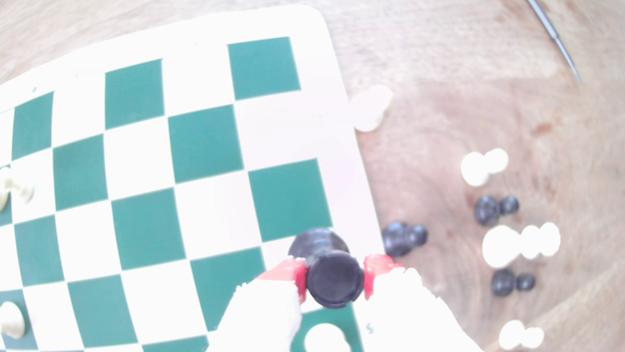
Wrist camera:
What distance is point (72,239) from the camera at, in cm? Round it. Approximately 17 cm
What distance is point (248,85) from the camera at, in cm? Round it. Approximately 21 cm
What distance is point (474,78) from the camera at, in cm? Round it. Approximately 25 cm
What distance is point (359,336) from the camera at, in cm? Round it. Approximately 19 cm
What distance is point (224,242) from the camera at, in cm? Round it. Approximately 19 cm
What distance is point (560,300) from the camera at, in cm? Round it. Approximately 23 cm
